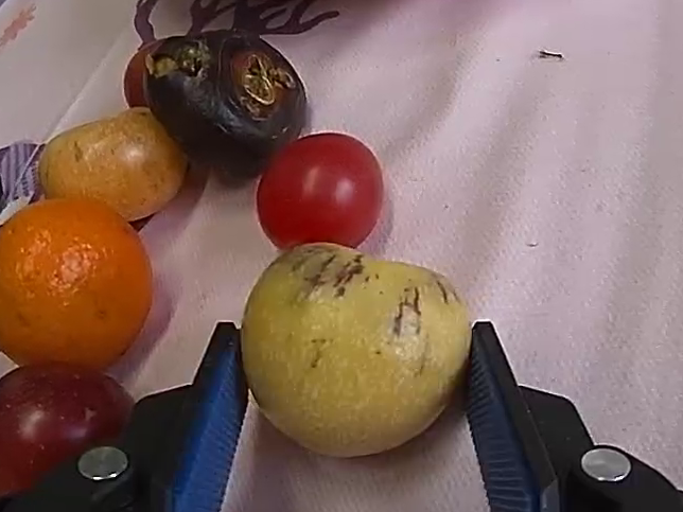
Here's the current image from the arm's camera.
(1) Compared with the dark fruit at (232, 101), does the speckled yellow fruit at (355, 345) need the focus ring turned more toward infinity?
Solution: no
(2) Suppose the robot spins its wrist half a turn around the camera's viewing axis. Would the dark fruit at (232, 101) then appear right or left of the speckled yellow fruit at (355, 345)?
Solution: right
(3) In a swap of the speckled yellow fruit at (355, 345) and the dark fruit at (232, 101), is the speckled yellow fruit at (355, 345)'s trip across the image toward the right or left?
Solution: left
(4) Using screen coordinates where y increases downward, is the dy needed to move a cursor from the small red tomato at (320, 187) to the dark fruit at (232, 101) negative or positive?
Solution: negative
